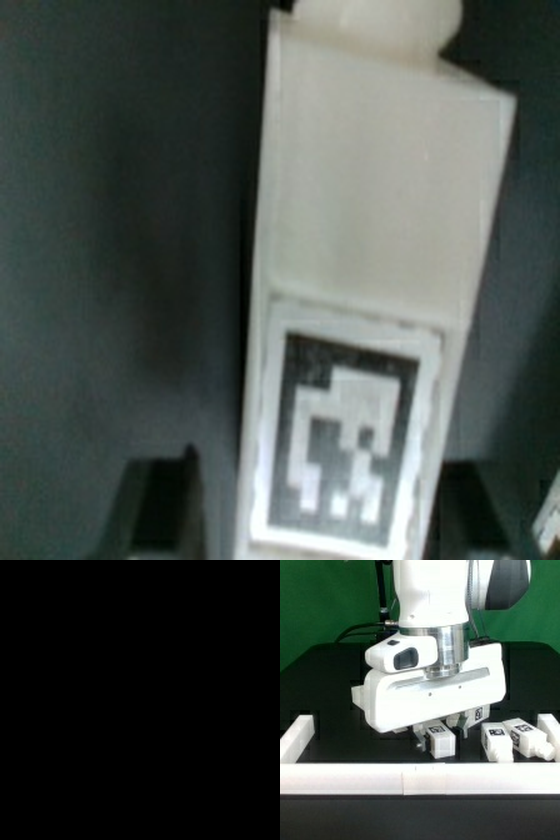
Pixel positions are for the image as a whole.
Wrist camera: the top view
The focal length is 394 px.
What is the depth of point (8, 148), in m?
0.078
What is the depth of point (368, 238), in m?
0.052
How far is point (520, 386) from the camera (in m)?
0.094
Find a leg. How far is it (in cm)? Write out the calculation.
Location: (363, 276)
Opposite edges: (254, 274), (476, 288)
Span in pixels = sqrt((476 - 254)**2 + (288 - 274)**2) = 222 px
True span ~ 3.0 cm
Depth = focal length * true span / span in pixels = 394 * 3.0 / 222 = 5.3 cm
